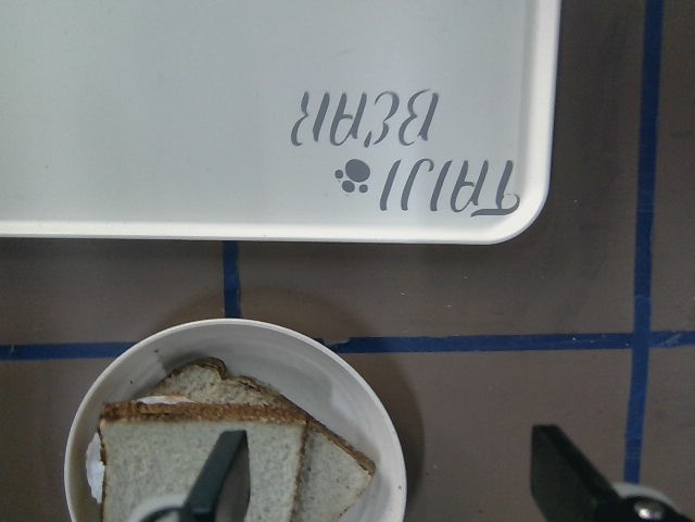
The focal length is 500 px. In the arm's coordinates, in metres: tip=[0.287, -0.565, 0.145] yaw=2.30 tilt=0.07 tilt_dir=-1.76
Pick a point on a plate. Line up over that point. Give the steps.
Plate: at (268, 352)
Where the gripper would land: (380, 348)
Gap right in the picture ≈ -0.066 m
Gap up in the picture ≈ 0.000 m
Picture right, in the arm's axes = (cos(yaw), sin(yaw)) = (cos(2.30), sin(2.30)) = (-0.666, 0.746)
Picture up, in the arm's axes = (-sin(yaw), cos(yaw)) = (-0.746, -0.666)
Move = gap right × picture right + gap up × picture up = -0.066 × (-0.666, 0.746) + 0.000 × (-0.746, -0.666) = (0.044, -0.049) m
Goal = tip + move = (0.287, -0.565) + (0.044, -0.049) = (0.331, -0.614) m
Length of the move = √(0.044² + (-0.049)²) = 0.066 m
Lined up already (within 0.02 m)? 0.066 ≥ 0.02, so no
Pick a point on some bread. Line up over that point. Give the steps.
Bread: at (155, 445)
Where the gripper would land: (380, 348)
Gap right in the picture ≈ -0.122 m
Gap up in the picture ≈ -0.044 m
Picture right, in the arm's axes = (cos(yaw), sin(yaw)) = (cos(2.30), sin(2.30)) = (-0.666, 0.746)
Picture up, in the arm's axes = (-sin(yaw), cos(yaw)) = (-0.746, -0.666)
Move = gap right × picture right + gap up × picture up = -0.122 × (-0.666, 0.746) + (-0.044) × (-0.746, -0.666) = (0.114, -0.062) m
Goal = tip + move = (0.287, -0.565) + (0.114, -0.062) = (0.401, -0.627) m
Length of the move = √(0.114² + (-0.062)²) = 0.130 m
Lined up already (within 0.02 m)? 0.130 ≥ 0.02, so no
